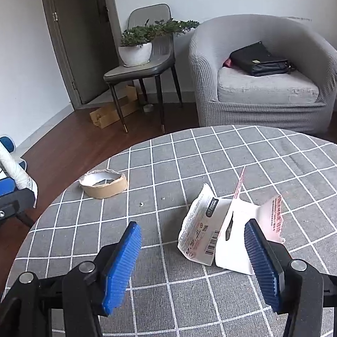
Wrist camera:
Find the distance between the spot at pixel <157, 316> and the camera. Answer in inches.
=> approx. 5.6 in
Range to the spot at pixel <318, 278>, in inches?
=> approx. 2.2 in
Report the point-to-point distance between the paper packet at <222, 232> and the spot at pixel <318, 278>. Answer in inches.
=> approx. 4.8 in
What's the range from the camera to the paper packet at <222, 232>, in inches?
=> approx. 7.0 in
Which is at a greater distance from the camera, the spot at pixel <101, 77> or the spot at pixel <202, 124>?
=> the spot at pixel <101, 77>
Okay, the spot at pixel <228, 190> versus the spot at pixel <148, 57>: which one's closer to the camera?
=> the spot at pixel <228, 190>
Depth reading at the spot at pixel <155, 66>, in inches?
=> approx. 45.8 in
